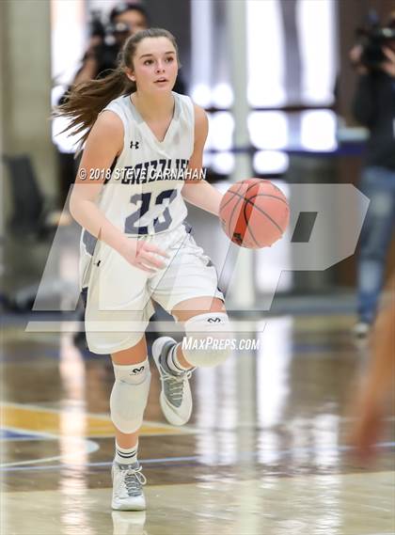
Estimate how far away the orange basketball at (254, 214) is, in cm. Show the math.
Edges: (254, 178), (254, 249)
Real size ~ 27.6 cm
Apparent size = 249 - 178 = 71 px
Focal length ~ 2780 px
Distance = focal length * real size / apparent size = 2780 * 27.6 / 71 = 1080.7 cm
